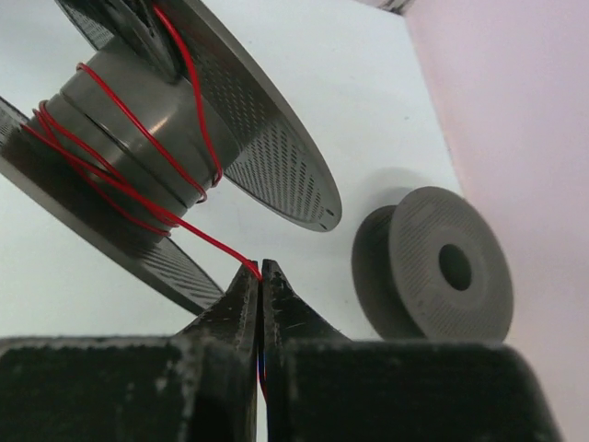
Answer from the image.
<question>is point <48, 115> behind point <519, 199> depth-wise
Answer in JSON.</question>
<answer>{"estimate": false}</answer>
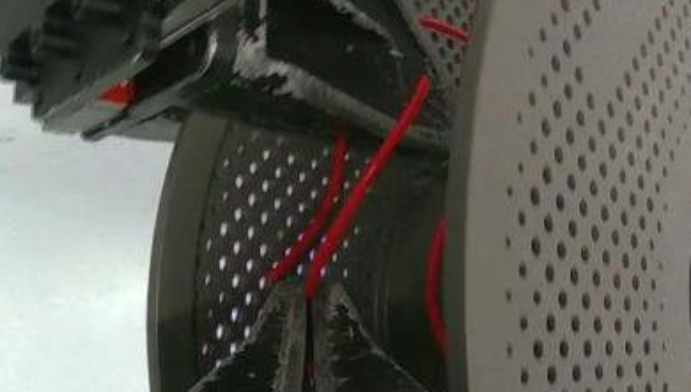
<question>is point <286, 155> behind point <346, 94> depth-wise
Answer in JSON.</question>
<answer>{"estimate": true}</answer>
